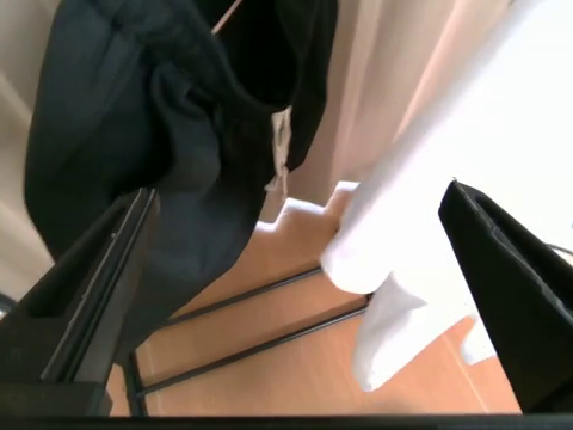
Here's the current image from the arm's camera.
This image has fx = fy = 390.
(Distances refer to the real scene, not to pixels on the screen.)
Distance of the point at (193, 411) relative to the point at (320, 227)?
=> Approximately 66 centimeters.
Checking: how far is the point at (419, 44) from the point at (295, 372)?
=> Approximately 88 centimeters.
I'd like the distance from the camera to the point at (419, 44).
=> Approximately 83 centimeters.
Please tell me whether the point at (320, 227) or the point at (295, 372) is farther from the camera.
=> The point at (320, 227).
